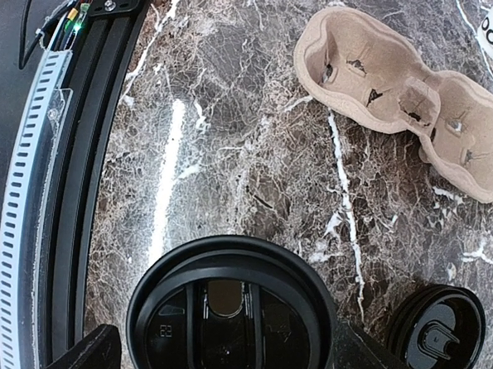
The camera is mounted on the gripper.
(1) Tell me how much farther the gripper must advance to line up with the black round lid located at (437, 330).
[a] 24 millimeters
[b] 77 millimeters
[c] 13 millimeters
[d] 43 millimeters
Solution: d
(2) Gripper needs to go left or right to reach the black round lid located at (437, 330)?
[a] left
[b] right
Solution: b
